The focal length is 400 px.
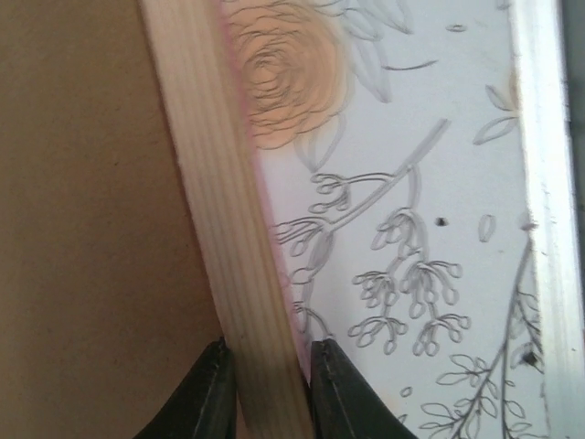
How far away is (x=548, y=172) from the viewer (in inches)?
4.13

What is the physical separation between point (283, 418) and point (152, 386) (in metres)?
0.042

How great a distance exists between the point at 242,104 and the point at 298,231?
0.036 meters

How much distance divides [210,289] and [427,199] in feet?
0.203

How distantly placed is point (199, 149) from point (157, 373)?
6.5cm

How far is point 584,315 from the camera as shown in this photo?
113 mm

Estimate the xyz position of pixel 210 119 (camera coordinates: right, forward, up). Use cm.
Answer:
(-2.1, 9.8, 2.5)

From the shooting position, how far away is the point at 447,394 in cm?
10.7

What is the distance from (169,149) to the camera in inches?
4.16

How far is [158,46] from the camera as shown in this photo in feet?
0.319

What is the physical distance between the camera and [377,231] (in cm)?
10.4

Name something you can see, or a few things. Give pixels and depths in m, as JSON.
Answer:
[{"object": "pale wooden rail", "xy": [228, 210], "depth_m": 0.098}]

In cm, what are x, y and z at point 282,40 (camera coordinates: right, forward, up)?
(-0.3, 10.1, 4.6)

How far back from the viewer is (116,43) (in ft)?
0.340

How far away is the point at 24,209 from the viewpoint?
0.358 feet
